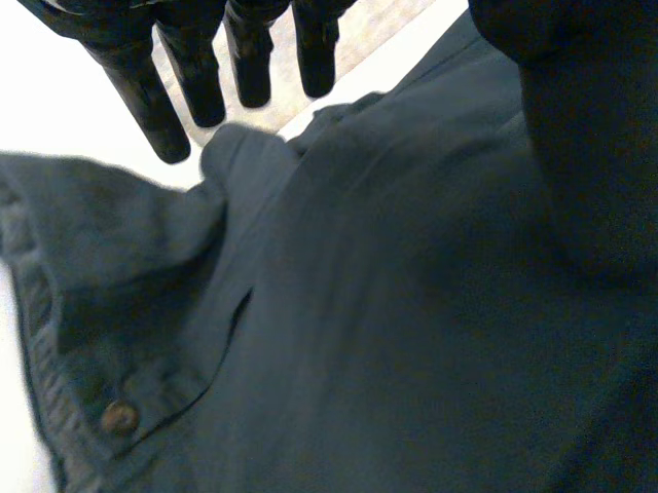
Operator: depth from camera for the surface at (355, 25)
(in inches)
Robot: ~19.6 in
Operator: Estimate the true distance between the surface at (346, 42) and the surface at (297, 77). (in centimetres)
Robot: ~7.6 cm
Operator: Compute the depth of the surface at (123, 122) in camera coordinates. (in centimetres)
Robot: ~51.2 cm
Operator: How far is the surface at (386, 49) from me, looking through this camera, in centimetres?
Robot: ~49.3 cm
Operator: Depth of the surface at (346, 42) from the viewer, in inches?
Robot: ~20.1 in
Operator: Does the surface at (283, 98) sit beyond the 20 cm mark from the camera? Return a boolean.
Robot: true
